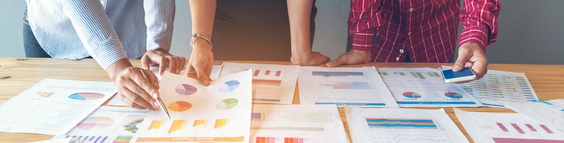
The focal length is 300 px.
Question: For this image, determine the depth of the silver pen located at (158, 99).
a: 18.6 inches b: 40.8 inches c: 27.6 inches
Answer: c

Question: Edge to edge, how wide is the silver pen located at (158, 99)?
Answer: 0.4 inches

